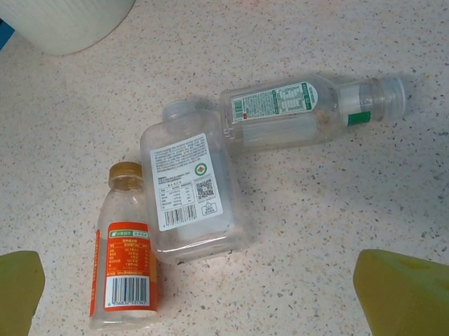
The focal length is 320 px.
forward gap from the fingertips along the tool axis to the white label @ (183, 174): 0.19 meters
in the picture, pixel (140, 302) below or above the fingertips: below
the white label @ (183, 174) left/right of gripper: left
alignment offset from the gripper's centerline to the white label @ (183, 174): left by 0.01 meters, then down by 0.08 meters
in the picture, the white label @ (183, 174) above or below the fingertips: above
